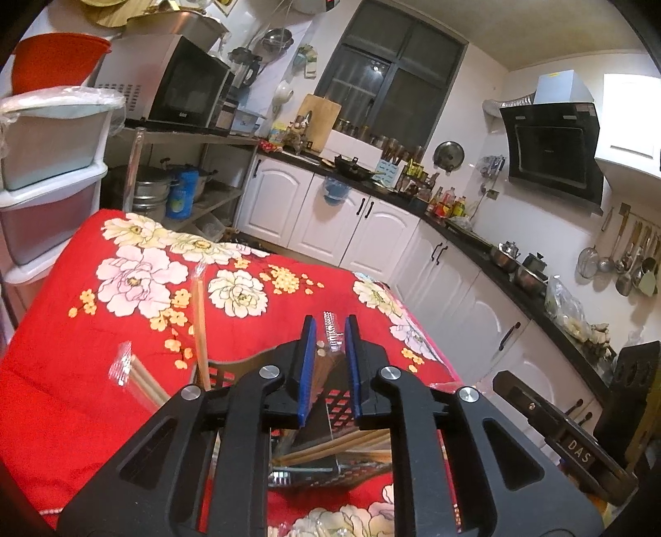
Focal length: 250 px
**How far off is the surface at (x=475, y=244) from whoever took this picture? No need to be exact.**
It's roughly 1266 mm from the lens.

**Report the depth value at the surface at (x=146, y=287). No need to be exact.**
Maybe 323 mm.

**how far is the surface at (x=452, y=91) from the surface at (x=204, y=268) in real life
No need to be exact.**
approx 2604 mm

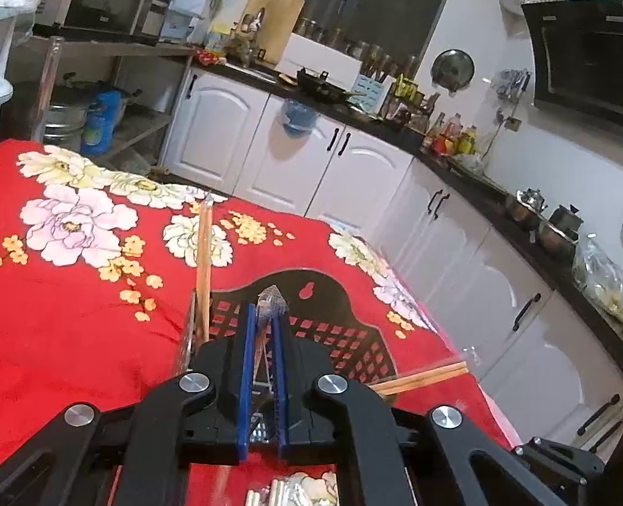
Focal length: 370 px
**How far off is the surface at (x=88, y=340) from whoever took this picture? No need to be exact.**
It's roughly 306 mm from the lens.

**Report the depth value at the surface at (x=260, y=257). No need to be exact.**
Maybe 569 mm.

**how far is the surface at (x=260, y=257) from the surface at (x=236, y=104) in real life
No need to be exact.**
approx 1357 mm

